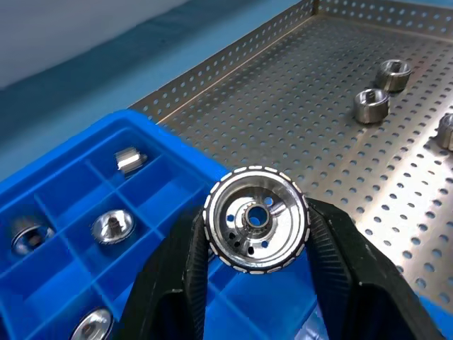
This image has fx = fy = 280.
Input: For someone facing the lens head-on, which arm, right or left, would have to reach across their body to touch the blue tray @ 52,286?
Output: left
Input: If this photo were printed on thin paper and viewed from the printed side, on which side would the blue tray @ 52,286 be: right or left?
Output: left
